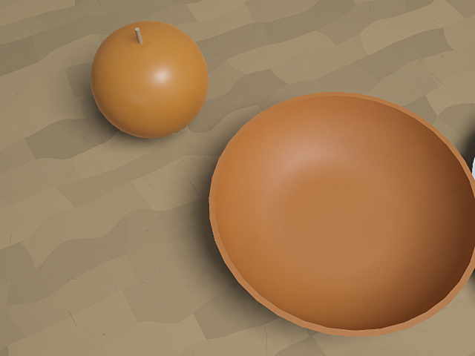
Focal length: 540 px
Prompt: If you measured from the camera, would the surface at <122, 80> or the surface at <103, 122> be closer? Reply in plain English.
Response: The surface at <122, 80> is closest.

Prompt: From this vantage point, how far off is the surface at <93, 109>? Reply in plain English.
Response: Maybe 35.7 cm.

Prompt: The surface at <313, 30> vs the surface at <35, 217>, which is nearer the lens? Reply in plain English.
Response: The surface at <35, 217> is nearer the lens.

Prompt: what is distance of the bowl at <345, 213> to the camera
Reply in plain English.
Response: It's 31.1 cm away.

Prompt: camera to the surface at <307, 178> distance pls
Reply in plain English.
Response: It's 32.3 cm away.

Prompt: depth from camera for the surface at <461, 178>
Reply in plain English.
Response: Maybe 29.1 cm.

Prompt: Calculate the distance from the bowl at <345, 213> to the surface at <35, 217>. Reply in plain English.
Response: ~18.3 cm

